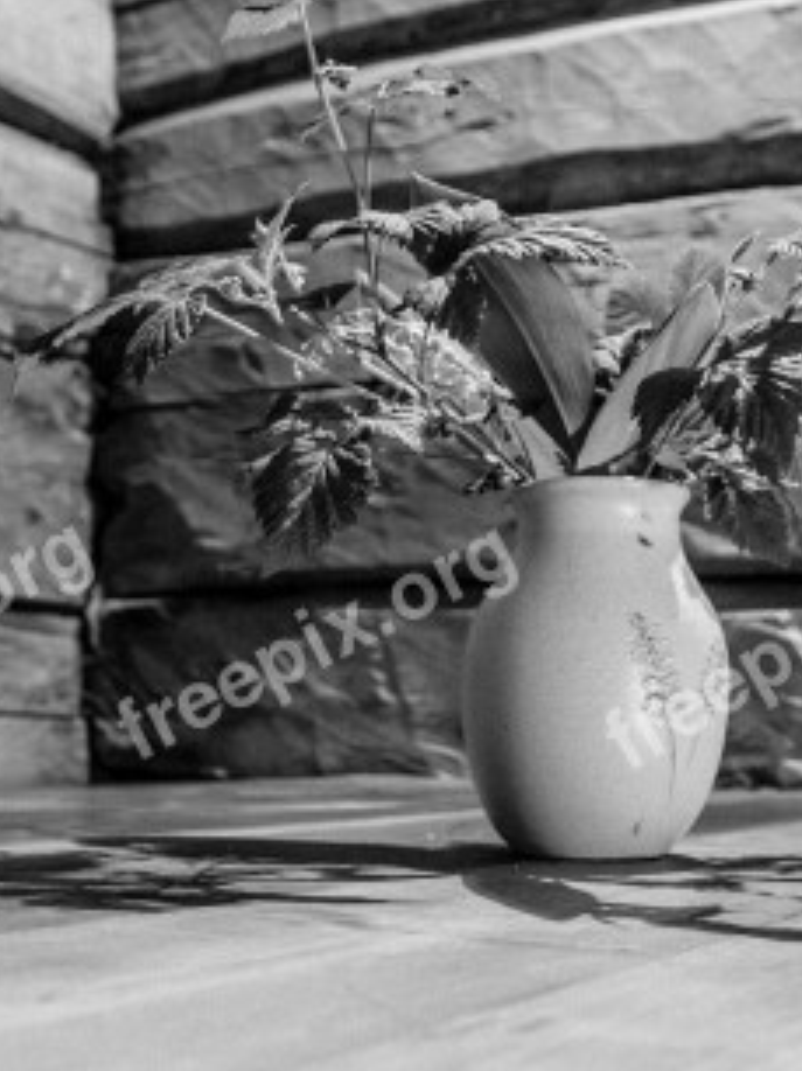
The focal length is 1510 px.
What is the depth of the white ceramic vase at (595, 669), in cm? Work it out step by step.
Endpoints: (595, 478), (595, 863)
Real size ≈ 23.4 cm
Apparent size = 863 - 478 = 385 px
Distance from the camera = focal length * real size / apparent size = 1510 * 23.4 / 385 = 91.8 cm
